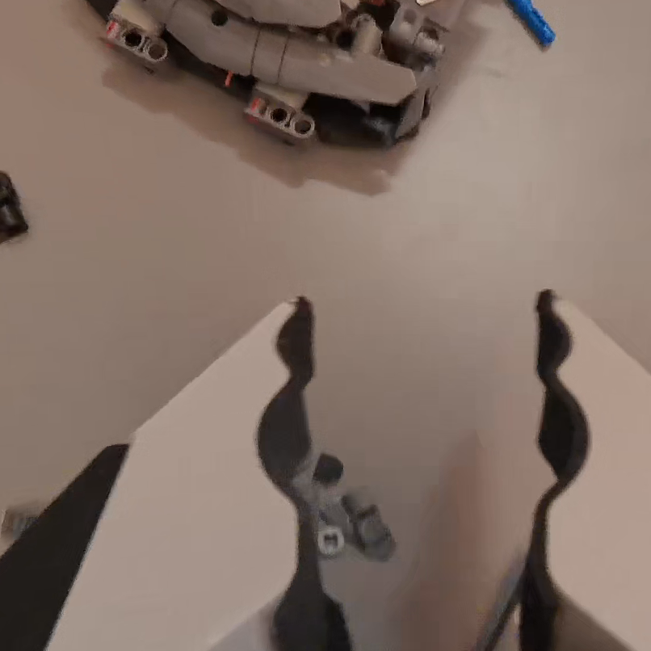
**Tell me the distance from the viewpoint to point (608, 427).**
8.9 centimetres

**Tell me the distance from the viewpoint to point (5, 617).**
7.2 centimetres

**Tell me the distance from the viewpoint to point (431, 313).**
20.1 centimetres

**Tell me the distance from the viewpoint to point (166, 36).**
21.9 centimetres

**Tell me the distance from the viewpoint to point (164, 572).**
7.5 centimetres

**Tell me the distance from the viewpoint to point (497, 379).**
19.5 centimetres

